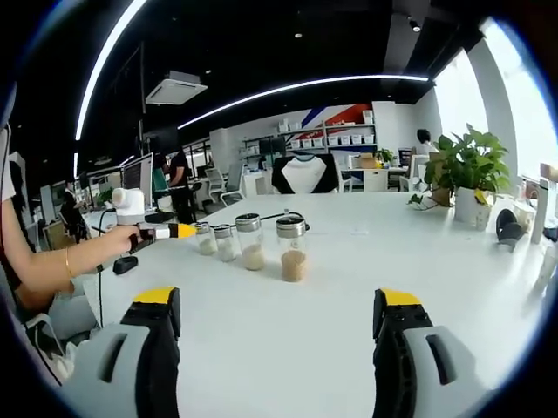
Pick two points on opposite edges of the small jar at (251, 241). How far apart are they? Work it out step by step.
Physical size ≈ 4.7 cm
Edge pixels: (240, 244), (261, 240)
Size in pixels = √((261 - 240)² + (244 - 240)²) = 21 px
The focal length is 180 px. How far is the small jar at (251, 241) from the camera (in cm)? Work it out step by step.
Distance from the camera = focal length · physical size / size in pixels = 180 · 4.7 / 21 = 40.3 cm
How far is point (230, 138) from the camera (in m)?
5.568
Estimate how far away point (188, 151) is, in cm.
564.9
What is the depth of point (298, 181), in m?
1.263
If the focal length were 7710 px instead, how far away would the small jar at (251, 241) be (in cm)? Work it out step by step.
Distance from the camera = focal length · physical size / size in pixels = 7710 · 4.7 / 21 = 1725.6 cm
